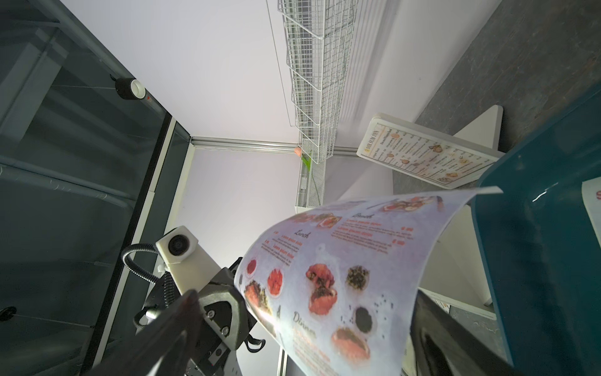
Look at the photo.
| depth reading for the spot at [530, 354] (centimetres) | 22.1 |
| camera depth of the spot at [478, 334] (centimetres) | 36.6 |
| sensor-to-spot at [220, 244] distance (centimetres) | 89.9 |
